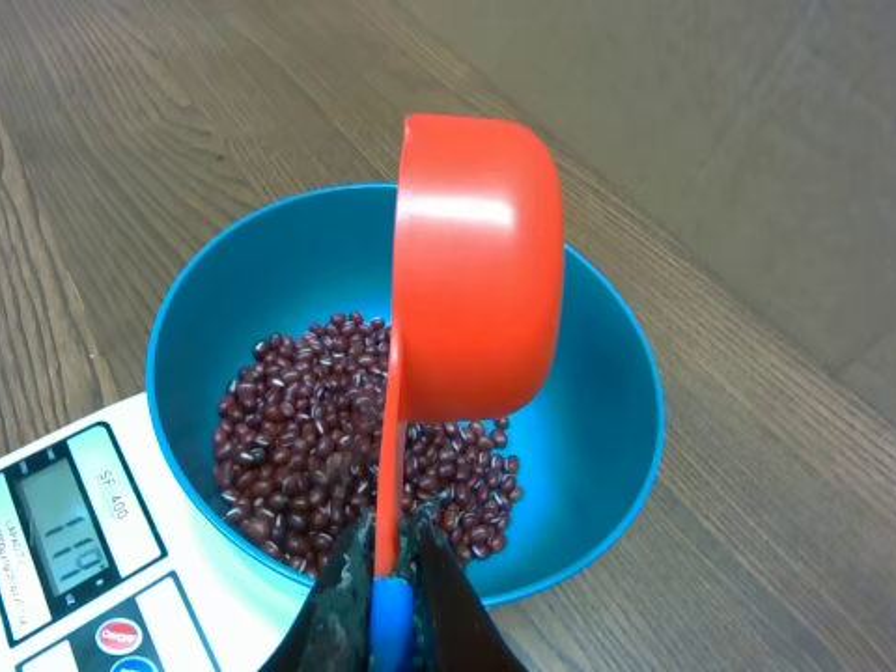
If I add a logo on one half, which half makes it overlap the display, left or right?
left
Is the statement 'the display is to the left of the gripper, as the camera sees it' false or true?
true
